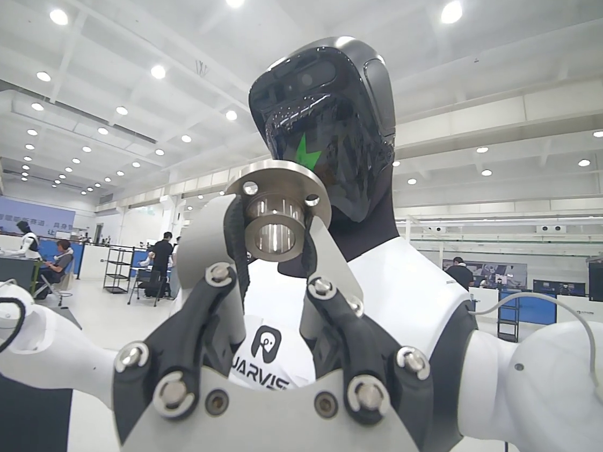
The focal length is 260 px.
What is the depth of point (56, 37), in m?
4.412
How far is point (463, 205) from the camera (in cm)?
725.1
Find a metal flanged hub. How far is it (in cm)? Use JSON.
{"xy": [280, 194], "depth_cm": 13.5}
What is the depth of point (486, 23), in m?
4.002
